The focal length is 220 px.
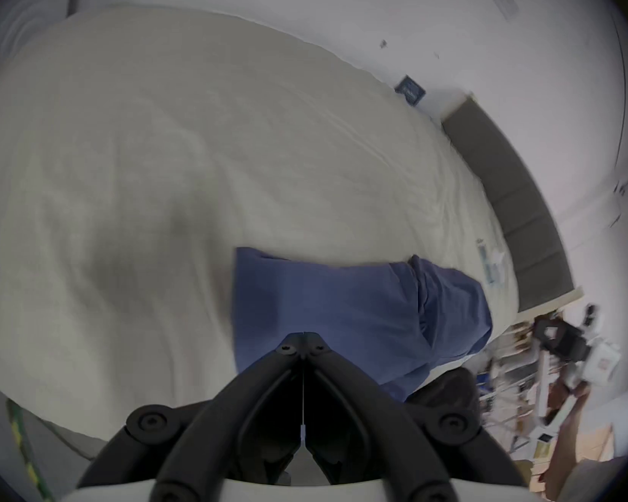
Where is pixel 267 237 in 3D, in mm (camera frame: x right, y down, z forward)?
(-42, -12, 193)

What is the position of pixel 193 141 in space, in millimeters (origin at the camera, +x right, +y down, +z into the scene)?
(-119, -107, 173)

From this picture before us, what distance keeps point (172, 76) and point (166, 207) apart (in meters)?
0.198

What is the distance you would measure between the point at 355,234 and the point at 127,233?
0.243 m

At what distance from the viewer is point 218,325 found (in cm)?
14.8

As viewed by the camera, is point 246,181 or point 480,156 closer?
point 246,181

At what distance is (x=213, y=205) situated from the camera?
17.0cm

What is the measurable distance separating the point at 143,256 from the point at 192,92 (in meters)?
0.207

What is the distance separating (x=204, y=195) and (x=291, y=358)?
152 millimetres

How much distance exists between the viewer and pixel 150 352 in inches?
4.40

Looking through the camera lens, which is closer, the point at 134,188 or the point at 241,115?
the point at 134,188

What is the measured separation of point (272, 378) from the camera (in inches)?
2.72

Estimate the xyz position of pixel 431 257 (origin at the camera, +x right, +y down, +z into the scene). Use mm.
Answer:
(235, 16, 395)

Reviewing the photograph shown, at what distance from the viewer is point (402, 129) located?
618mm

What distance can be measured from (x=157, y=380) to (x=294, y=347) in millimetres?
114

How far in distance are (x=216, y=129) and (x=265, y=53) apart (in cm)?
30.4

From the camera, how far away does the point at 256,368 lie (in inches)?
2.90

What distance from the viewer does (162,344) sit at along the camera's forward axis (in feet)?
0.390

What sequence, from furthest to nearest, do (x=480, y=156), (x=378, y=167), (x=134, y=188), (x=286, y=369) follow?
(x=480, y=156) → (x=378, y=167) → (x=134, y=188) → (x=286, y=369)

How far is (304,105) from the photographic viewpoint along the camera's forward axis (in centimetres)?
30.9

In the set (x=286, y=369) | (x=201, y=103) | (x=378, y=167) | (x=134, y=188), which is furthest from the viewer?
(x=378, y=167)

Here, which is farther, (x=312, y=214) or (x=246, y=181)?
(x=312, y=214)

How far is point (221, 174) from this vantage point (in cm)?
18.2
